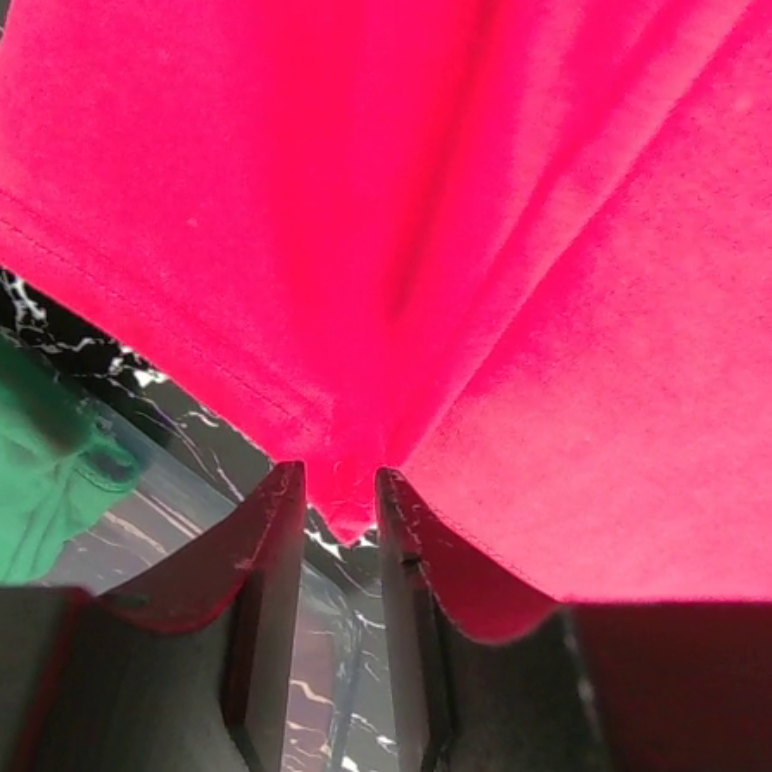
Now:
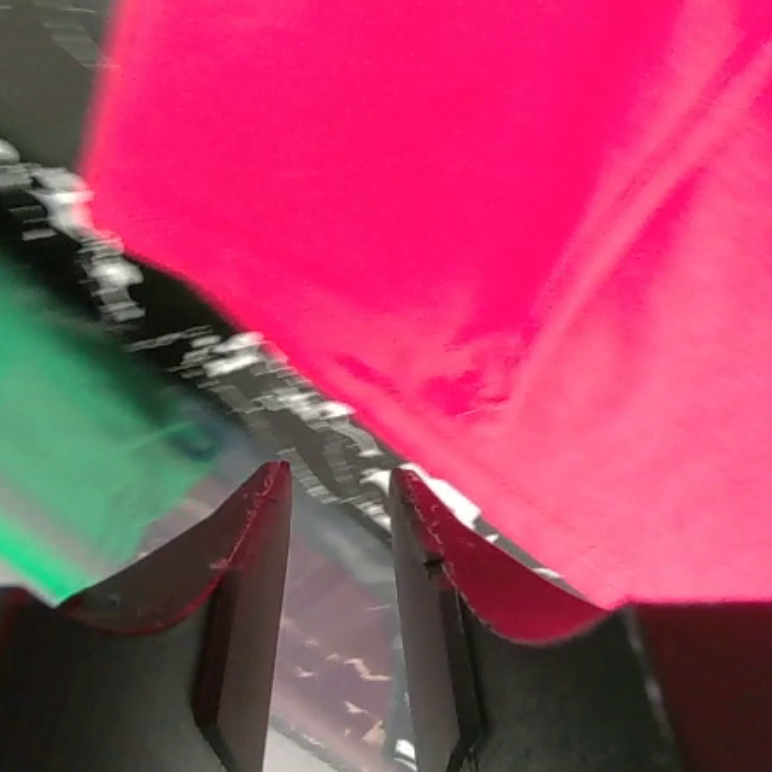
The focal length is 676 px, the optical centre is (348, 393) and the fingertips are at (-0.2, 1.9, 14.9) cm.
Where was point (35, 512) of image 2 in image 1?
out of view
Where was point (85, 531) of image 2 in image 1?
out of view
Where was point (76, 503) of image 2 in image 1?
out of view
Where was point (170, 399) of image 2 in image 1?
[89, 410]
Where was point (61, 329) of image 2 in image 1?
out of view
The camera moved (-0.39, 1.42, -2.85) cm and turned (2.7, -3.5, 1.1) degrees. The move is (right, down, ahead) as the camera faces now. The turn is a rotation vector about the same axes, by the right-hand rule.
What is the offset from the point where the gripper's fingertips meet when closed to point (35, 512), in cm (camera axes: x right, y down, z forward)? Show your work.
In image 1: out of view, so can't triangulate
Depth ≈ 28.9 cm
Right of the camera = (x − centre x) × depth ÷ focal length = (35 − 348) × 28.9 ÷ 676 = -13.4 cm
Down from the camera = (y − centre y) × depth ÷ focal length = (512 − 393) × 28.9 ÷ 676 = 5.1 cm
From the fingertips = (right, down, depth) − fingertips = (-13.4, 5.1, 28.9) − (-0.2, 1.9, 14.9) = (-13.2, 3.2, 14.0) cm
Between the fingers? no
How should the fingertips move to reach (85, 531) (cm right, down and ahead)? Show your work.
In image 1: out of view, so can't triangulate
Depth ≈ 29.0 cm
Right of the camera = (x − centre x) × depth ÷ focal length = (85 − 348) × 29.0 ÷ 676 = -11.3 cm
Down from the camera = (y − centre y) × depth ÷ focal length = (531 − 393) × 29.0 ÷ 676 = 5.9 cm
From the fingertips = (right, down, depth) − fingertips = (-11.3, 5.9, 29.0) − (-0.2, 1.9, 14.9) = (-11.1, 4.0, 14.1) cm
Between the fingers? no
